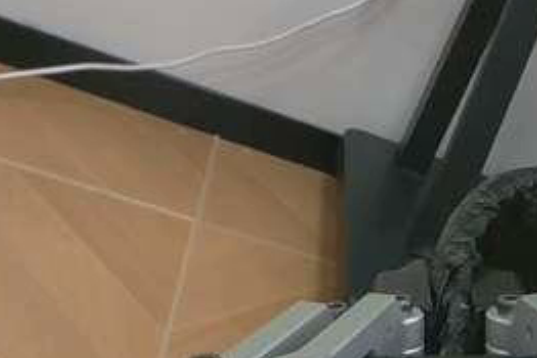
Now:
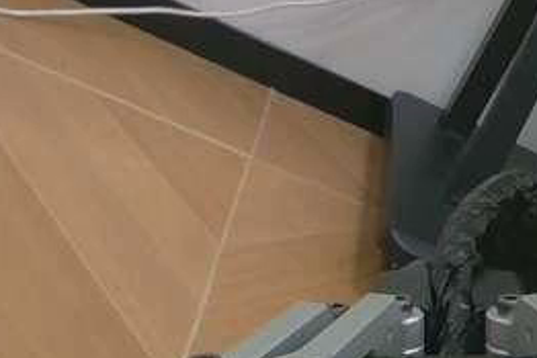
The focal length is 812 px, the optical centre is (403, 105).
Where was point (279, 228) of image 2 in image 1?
[231, 301]
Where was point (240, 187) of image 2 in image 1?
[186, 258]
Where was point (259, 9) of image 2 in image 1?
[194, 55]
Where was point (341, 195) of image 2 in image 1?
[296, 251]
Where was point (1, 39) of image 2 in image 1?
out of view
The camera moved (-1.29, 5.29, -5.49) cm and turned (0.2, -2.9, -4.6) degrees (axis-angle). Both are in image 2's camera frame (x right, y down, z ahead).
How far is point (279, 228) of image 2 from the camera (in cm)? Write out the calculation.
Same point in image 1: (231, 301)
Lens distortion: small
Without the rotation = (231, 301) rotated by (-0.2, 2.9, 4.6) degrees = (258, 289)
Parallax in y = 289 - 228 = 61 px
Pixels from centre = 289 - 105 = 184 px
Depth = (focal length * move down - pixels from centre * move ahead) / parallax = (812 * 5.29 - 184 * (-5.49)) / 61 = (4295.48 - (-1010.16)) / 61 = 5305.64 / 61 = 87.0 cm
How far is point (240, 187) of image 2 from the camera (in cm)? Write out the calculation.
Same point in image 1: (186, 258)
Lens distortion: small
Without the rotation = (186, 258) rotated by (-0.2, 2.9, 4.6) degrees = (218, 243)
Parallax in y = 243 - 187 = 56 px
Pixels from centre = 243 - 105 = 138 px
Depth = (focal length * move down - pixels from centre * move ahead) / parallax = (812 * 5.29 - 138 * (-5.49)) / 56 = (4295.48 - (-757.62)) / 56 = 5053.1 / 56 = 90.2 cm
